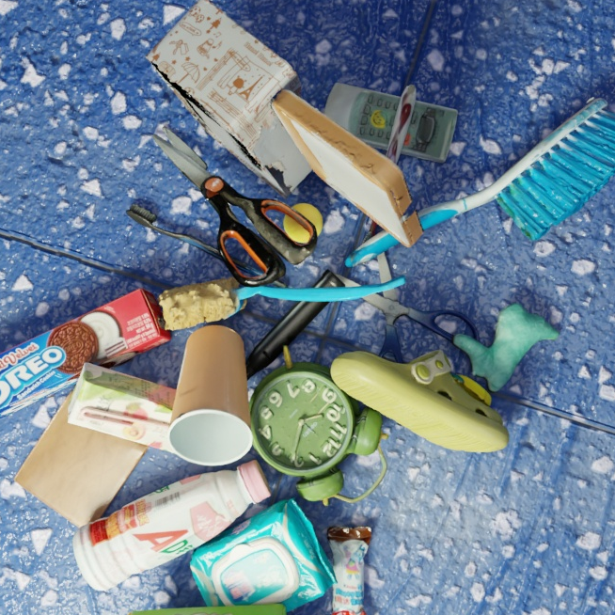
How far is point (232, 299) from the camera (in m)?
0.82
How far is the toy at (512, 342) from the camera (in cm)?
86.0
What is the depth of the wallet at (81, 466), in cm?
89.4
